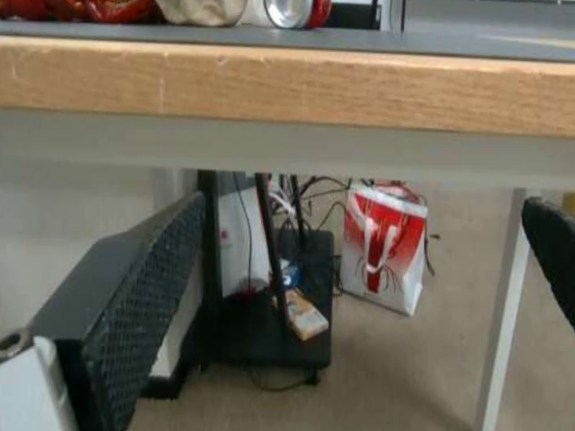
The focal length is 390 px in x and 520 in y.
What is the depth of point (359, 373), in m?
1.163
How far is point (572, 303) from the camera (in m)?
0.101
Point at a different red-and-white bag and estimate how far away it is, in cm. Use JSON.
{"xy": [384, 223], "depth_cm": 136.2}
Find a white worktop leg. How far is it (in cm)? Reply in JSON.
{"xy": [517, 247], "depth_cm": 79.4}
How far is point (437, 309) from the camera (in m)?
1.450
